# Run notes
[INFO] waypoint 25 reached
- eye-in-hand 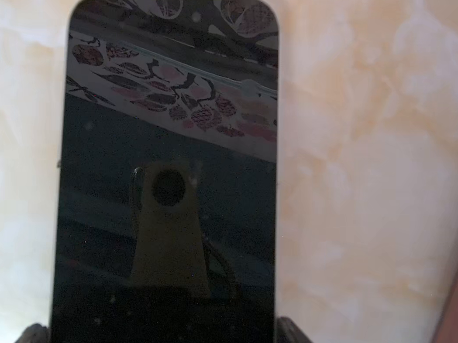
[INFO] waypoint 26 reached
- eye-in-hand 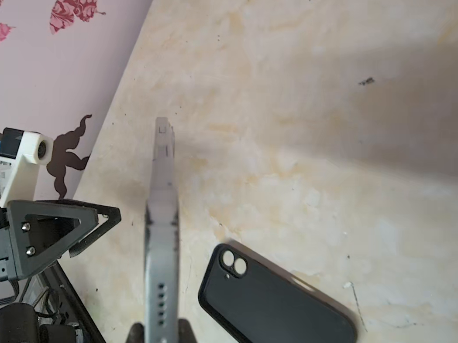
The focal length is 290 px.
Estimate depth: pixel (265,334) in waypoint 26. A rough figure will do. 30 cm
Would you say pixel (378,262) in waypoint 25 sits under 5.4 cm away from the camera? no
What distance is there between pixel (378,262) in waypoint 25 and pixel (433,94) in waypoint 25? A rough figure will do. 6 cm
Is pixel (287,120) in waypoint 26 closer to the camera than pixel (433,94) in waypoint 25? no
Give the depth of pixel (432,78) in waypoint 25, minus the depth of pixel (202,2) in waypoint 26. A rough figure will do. -42 cm
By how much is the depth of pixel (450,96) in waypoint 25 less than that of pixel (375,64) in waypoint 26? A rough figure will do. 20 cm
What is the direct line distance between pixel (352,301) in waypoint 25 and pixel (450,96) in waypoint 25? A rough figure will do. 8 cm
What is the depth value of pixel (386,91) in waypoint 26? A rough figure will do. 31 cm
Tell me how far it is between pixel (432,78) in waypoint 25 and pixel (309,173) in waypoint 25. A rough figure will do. 6 cm
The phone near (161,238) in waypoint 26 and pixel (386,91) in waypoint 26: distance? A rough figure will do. 30 cm
